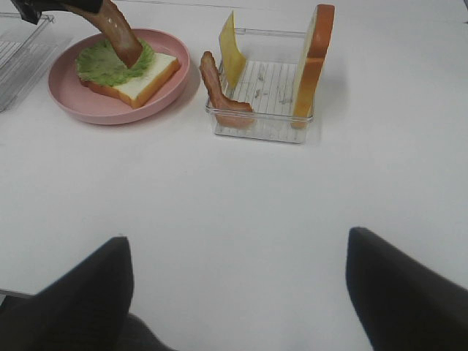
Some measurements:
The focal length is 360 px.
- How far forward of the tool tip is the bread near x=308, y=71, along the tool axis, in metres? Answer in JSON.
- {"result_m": 0.326}
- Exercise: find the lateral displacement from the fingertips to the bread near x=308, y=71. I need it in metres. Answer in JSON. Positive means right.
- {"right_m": 0.091}
